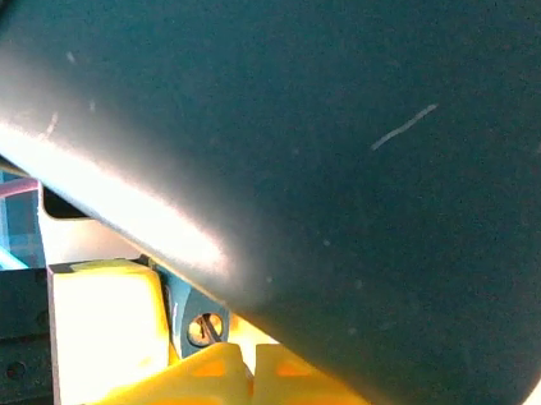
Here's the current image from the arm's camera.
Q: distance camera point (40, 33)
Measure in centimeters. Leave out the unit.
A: 5.2
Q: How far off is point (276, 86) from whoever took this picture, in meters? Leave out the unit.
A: 0.052
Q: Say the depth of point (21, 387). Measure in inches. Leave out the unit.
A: 6.5
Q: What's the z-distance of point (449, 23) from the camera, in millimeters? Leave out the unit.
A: 52
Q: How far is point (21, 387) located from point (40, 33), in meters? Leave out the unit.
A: 0.151
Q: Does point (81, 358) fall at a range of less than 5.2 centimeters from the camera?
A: Nope
